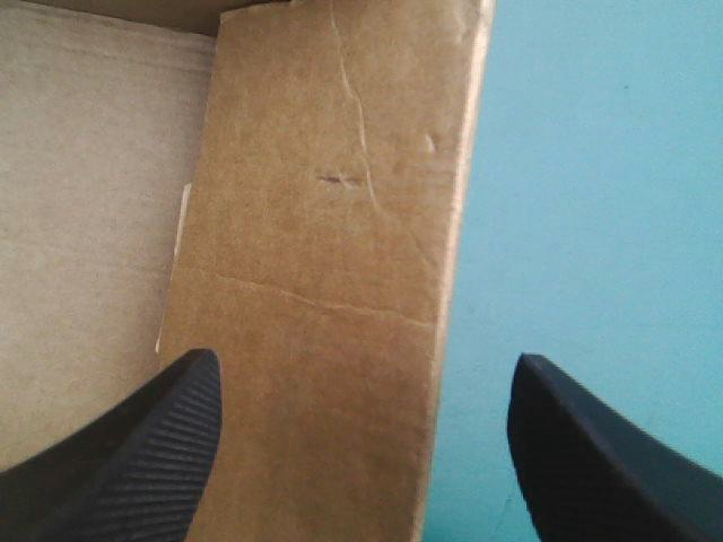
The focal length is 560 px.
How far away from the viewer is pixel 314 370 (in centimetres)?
14.3

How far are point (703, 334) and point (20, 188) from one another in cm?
29.0

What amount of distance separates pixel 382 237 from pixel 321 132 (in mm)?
39

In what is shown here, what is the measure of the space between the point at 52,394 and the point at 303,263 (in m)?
0.123

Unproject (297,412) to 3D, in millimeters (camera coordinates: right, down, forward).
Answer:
(-16, 43, 145)

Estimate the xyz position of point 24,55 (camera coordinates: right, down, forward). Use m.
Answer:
(-0.127, -0.072, 0.213)

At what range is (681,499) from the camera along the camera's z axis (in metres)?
0.069

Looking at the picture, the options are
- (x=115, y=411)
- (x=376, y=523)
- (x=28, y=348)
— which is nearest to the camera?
(x=115, y=411)

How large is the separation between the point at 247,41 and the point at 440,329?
0.393ft

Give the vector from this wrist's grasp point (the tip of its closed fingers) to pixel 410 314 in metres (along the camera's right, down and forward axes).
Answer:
(0.010, -0.016, 0.006)

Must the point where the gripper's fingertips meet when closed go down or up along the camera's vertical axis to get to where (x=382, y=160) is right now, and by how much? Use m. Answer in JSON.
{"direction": "up", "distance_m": 0.053}

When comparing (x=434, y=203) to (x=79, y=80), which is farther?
(x=79, y=80)

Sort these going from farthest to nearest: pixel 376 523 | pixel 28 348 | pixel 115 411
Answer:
pixel 28 348
pixel 376 523
pixel 115 411

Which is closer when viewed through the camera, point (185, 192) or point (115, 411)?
point (115, 411)

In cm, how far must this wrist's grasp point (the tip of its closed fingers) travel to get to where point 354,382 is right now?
1.3

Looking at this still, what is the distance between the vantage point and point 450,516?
0.235 m

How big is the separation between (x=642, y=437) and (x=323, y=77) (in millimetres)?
119

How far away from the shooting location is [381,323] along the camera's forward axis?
0.436 feet

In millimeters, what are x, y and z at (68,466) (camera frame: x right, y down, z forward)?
(-39, 29, 74)

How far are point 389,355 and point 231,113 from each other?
102 mm

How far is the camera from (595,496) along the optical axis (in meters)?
0.083

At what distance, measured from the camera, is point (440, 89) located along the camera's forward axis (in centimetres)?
13.3

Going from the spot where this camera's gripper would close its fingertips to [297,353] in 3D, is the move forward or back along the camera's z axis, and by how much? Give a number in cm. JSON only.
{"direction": "forward", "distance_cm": 2.6}

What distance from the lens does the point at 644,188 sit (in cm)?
25.0

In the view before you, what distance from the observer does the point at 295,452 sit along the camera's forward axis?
0.470 feet

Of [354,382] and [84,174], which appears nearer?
[354,382]

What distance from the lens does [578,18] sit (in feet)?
0.813
